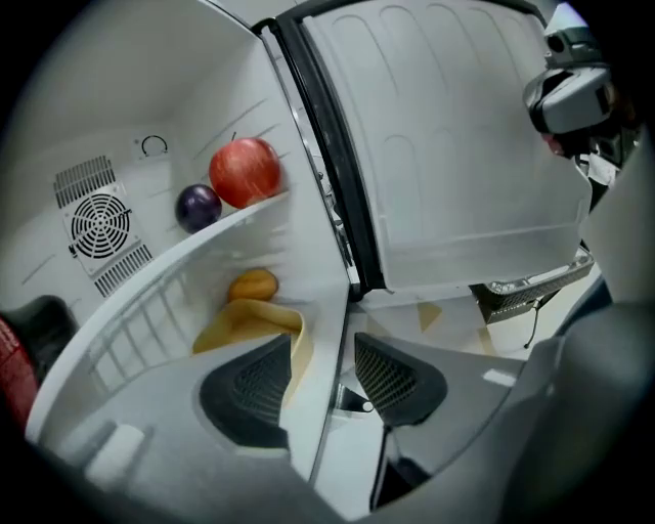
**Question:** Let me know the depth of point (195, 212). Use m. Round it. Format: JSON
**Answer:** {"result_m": 0.10}

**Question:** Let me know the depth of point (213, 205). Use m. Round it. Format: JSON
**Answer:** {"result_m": 0.11}

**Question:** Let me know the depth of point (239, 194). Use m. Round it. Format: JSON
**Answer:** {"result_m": 0.13}

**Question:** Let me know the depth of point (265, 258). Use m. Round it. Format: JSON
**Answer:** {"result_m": 0.28}

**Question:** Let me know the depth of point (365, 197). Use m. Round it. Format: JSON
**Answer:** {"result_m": 0.18}

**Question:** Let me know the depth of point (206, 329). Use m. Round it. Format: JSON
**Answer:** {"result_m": 0.20}

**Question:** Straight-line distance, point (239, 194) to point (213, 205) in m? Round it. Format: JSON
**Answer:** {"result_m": 0.03}

